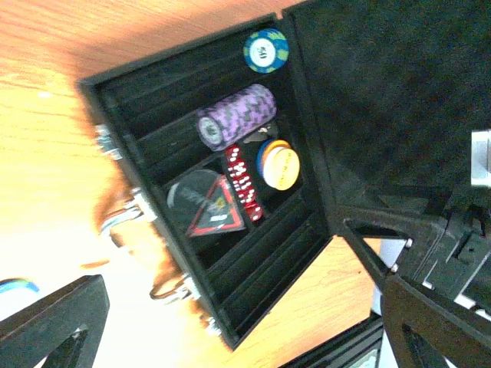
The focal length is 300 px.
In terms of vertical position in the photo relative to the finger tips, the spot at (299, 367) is further down.
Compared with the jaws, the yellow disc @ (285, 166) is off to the right.
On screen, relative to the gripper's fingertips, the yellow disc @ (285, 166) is higher.
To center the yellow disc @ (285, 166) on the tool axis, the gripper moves 1.9 in right and 2.2 in down.
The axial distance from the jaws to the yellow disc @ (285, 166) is 9.9 in.
